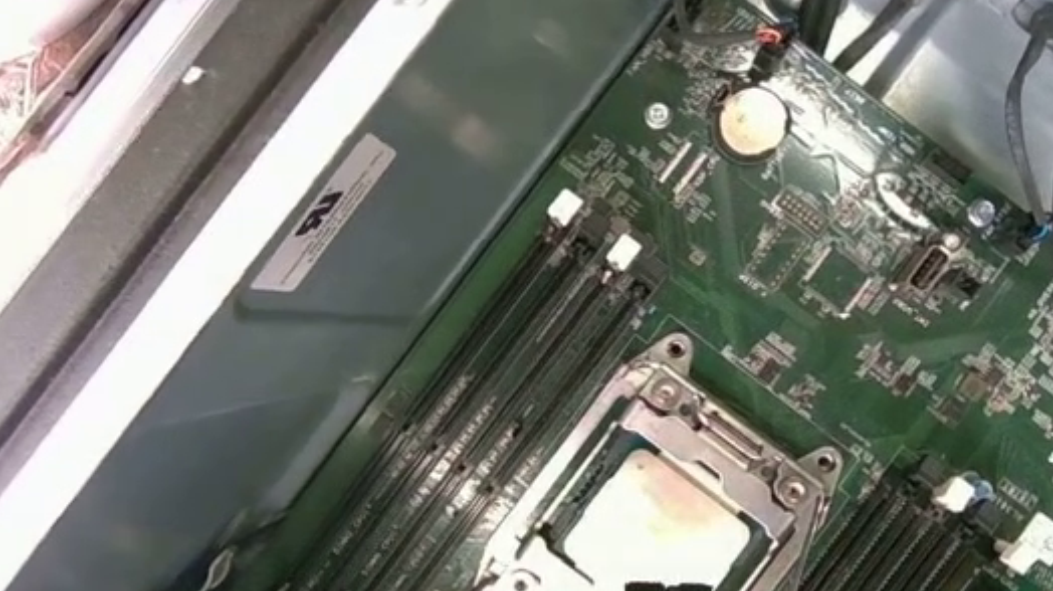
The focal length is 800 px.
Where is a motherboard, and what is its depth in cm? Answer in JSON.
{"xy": [764, 354], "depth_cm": 23.7}
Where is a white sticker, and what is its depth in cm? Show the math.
Pixel: (322, 222)
Opposite edges: (268, 290), (381, 142)
Size in the image = √((381 - 268)² + (290 - 142)²) = 186 px
Real size ≈ 3.0 cm
Depth = focal length · real size / size in the image = 800 · 3.0 / 186 = 12.9 cm
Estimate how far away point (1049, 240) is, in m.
0.237
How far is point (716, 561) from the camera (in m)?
0.228
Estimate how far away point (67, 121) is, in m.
0.262
